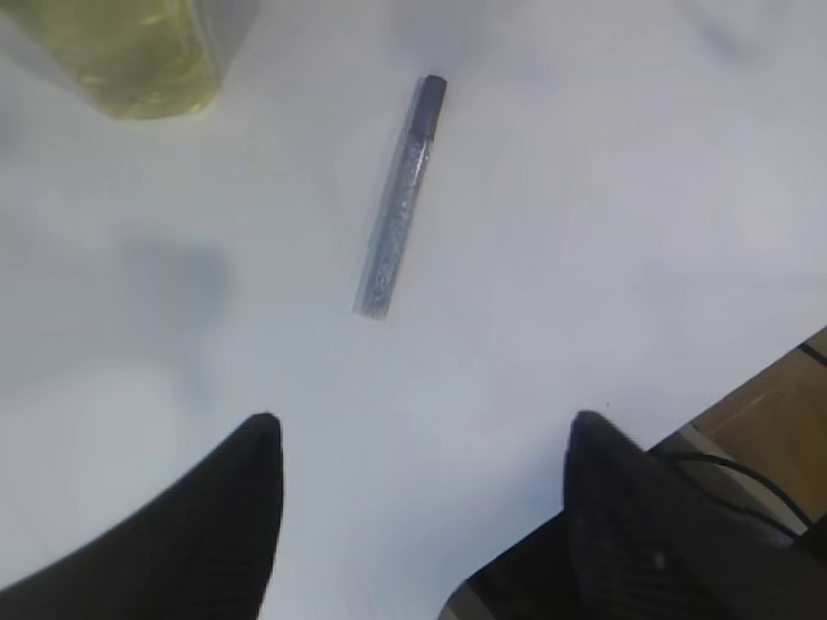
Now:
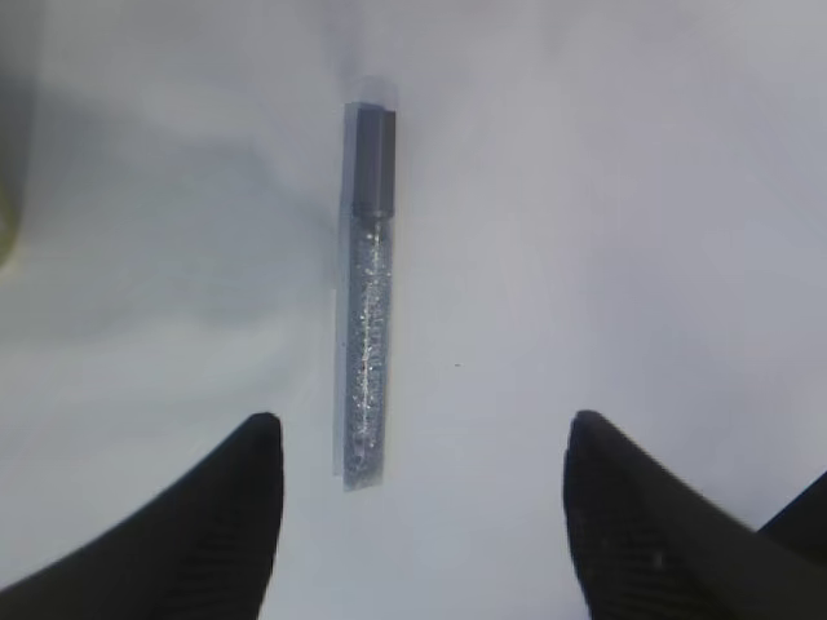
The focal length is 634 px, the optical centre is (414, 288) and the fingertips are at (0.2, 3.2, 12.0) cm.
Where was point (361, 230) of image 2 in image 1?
[413, 141]
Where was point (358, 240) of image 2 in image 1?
[410, 147]
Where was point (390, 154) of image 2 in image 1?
[439, 104]
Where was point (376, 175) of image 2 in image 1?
[429, 112]
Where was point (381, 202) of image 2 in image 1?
[430, 128]
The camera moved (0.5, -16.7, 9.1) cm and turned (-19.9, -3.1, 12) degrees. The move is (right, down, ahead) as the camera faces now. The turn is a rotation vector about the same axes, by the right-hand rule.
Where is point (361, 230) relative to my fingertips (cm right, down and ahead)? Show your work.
In image 1: (413, 141)
Lens distortion: small
With the camera's turn undone = (413, 141) rotated by (19.9, 3.1, -12) degrees = (389, -121)
Shift in y = -121 - 230 = -351 px
Pixels from centre = -121 - 288 = -409 px
Depth = (focal length * move down - pixels from centre * move ahead) / shift = (634 * (-16.7) - (-409) * 9.1) / (-351) = (-10587.8 - (-3721.9)) / (-351) = -6865.9 / (-351) = 19.6 cm
Right of the camera = (x - centre x) * depth / focal length = (361 - 414) * 19.6 / 634 = -1.6 cm
Down from the camera = (y - centre y) * depth / focal length = (230 - 288) * 19.6 / 634 = -1.8 cm
Offset = (right, down, depth) - fingertips = (-1.6, -1.8, 19.6) - (0.2, 3.2, 12.0) = (-1.8, -5.0, 7.6) cm
If I closed now, would that point be between the fingertips? no
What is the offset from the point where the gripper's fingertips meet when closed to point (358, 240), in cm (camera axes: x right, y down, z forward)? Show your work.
In image 1: (410, 147)
Lens distortion: small
With the camera's turn undone = (410, 147) rotated by (19.9, 3.1, -12) degrees = (387, -112)
Shift in y = -112 - 240 = -352 px
Pixels from centre = -112 - 288 = -400 px
Depth = (focal length * move down - pixels from centre * move ahead) / shift = (634 * (-16.7) - (-400) * 9.1) / (-352) = (-10587.8 - (-3640)) / (-352) = -6947.8 / (-352) = 19.7 cm
Right of the camera = (x - centre x) * depth / focal length = (358 - 414) * 19.7 / 634 = -1.7 cm
Down from the camera = (y - centre y) * depth / focal length = (240 - 288) * 19.7 / 634 = -1.5 cm
Offset = (right, down, depth) - fingertips = (-1.7, -1.5, 19.7) - (0.2, 3.2, 12.0) = (-1.9, -4.7, 7.7) cm
If I closed now, would that point be between the fingertips? no
